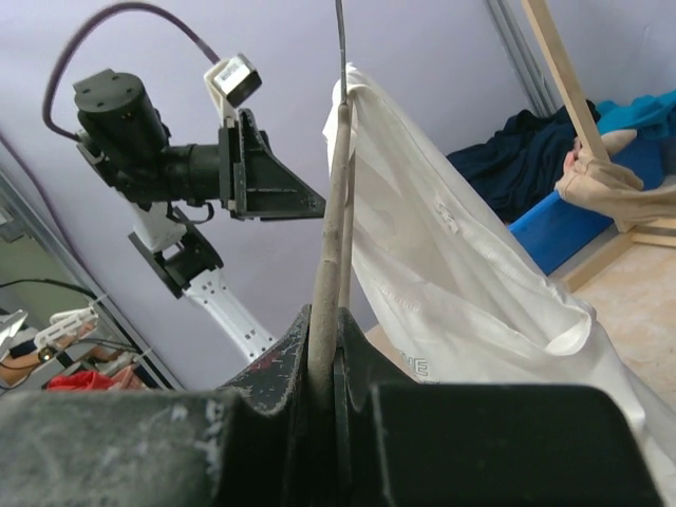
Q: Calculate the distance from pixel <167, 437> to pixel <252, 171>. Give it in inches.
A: It comes to 15.0 inches.
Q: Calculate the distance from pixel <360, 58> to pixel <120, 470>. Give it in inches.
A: It comes to 36.4 inches.
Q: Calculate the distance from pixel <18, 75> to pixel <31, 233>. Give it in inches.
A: It comes to 10.9 inches.
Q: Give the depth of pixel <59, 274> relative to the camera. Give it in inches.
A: Somewhere near 30.5 inches.
